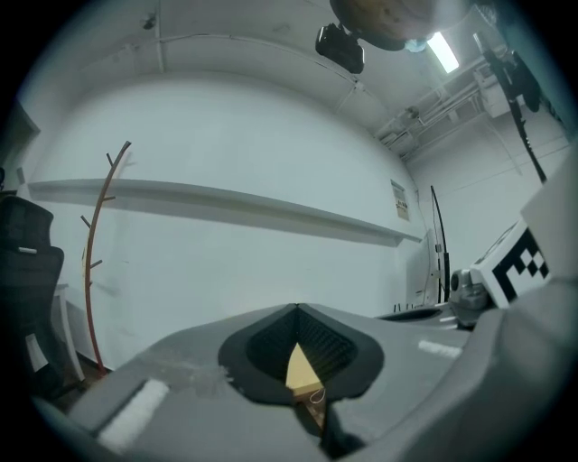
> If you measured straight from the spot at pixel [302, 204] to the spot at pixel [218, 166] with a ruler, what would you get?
58.0cm
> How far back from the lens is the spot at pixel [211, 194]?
75.3cm
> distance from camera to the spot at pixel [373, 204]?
118.7cm
